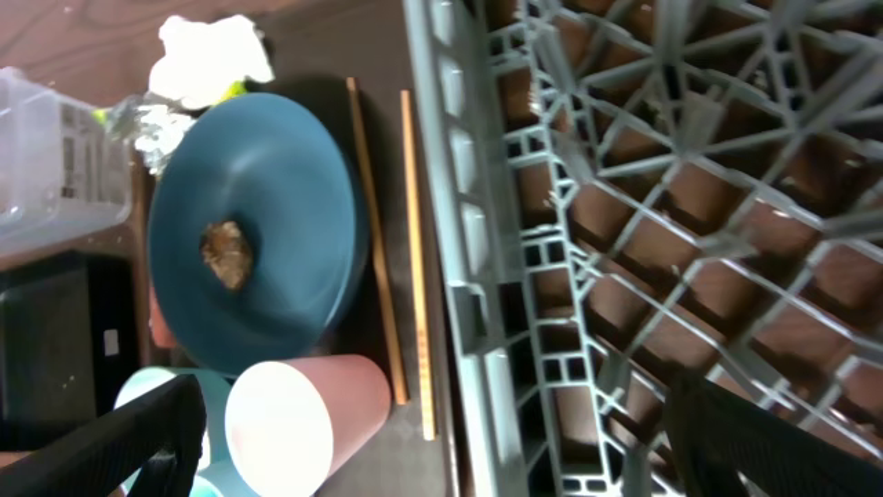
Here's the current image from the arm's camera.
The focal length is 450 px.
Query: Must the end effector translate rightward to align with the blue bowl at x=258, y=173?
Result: no
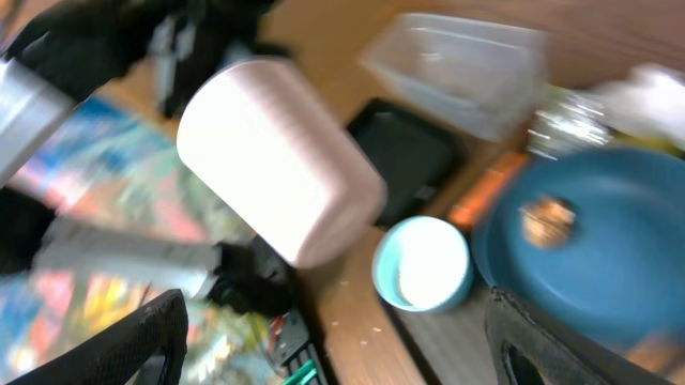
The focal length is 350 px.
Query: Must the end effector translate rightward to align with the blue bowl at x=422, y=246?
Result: yes
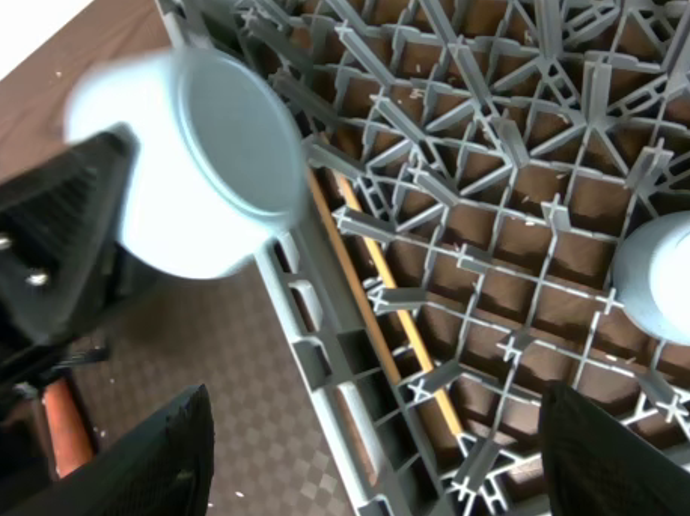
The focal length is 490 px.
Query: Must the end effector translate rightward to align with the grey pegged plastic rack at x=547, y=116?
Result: yes
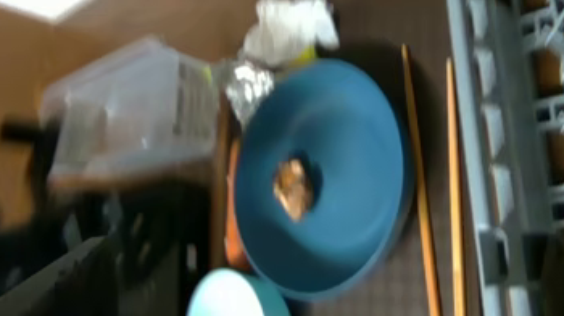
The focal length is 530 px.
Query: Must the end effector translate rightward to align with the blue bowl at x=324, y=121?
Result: no
